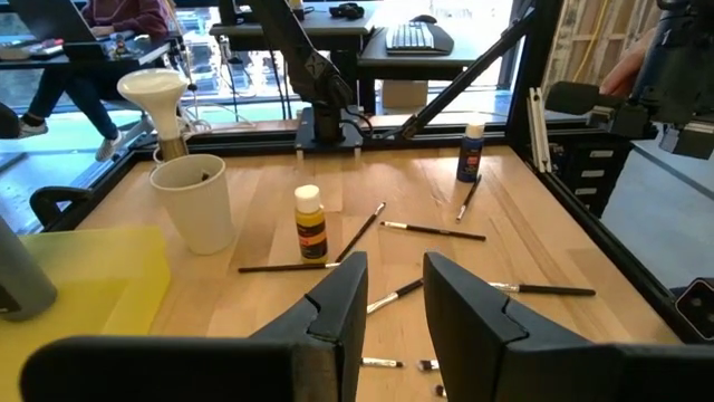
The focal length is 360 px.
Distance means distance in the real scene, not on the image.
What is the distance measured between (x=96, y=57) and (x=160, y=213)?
1595 mm

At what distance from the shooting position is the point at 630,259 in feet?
1.443

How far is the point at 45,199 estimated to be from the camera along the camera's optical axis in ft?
1.729

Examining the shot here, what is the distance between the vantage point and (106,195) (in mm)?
584

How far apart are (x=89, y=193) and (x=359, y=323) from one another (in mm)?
625

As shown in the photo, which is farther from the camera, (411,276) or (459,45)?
(459,45)

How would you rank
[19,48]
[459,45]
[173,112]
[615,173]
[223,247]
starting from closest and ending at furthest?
[223,247] < [173,112] < [615,173] < [459,45] < [19,48]

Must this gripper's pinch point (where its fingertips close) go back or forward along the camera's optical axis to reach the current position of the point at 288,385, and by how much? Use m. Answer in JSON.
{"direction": "back", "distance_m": 0.073}

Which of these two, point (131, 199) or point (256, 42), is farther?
point (256, 42)

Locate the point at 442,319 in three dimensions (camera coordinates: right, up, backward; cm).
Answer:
(2.0, -2.8, -8.6)

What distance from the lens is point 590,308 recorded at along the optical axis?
385mm

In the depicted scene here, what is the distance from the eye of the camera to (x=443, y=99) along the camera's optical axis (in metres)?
0.648

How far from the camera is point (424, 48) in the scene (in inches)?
40.58

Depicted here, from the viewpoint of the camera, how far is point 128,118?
2.614m

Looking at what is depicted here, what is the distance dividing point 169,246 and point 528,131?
62.7 cm

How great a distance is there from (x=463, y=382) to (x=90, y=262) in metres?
0.480

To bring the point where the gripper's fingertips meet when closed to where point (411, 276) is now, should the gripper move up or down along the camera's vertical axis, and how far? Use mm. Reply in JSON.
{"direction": "down", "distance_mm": 66}

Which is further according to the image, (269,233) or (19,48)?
(19,48)

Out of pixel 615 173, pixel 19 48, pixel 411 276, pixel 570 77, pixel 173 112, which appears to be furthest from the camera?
pixel 570 77

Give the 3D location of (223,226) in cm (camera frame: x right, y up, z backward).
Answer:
(-17.3, -2.7, -45.6)

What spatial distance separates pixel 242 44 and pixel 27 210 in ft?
6.345

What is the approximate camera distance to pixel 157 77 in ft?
1.751

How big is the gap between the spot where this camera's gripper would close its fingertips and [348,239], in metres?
0.378

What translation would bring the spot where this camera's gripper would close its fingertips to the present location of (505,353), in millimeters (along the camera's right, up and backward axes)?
(13, -4, 53)

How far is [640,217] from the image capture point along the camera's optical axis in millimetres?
1871

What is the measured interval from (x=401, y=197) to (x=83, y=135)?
3.274 meters

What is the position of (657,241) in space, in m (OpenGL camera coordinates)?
(1.417, -0.177, -1.703)
